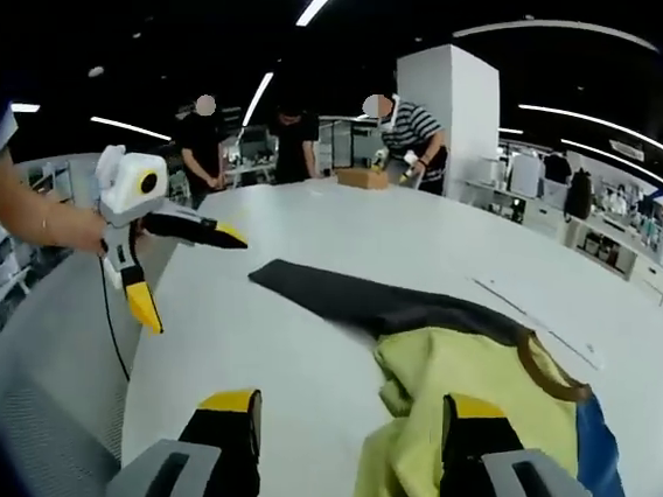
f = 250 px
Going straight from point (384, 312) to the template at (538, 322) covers 10 inches.
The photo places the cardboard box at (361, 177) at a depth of 52 inches.
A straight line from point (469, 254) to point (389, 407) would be 17 inches long.
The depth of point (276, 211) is 35 inches.
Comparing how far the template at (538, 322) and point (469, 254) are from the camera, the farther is point (469, 254).
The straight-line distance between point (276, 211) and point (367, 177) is 24 inches.
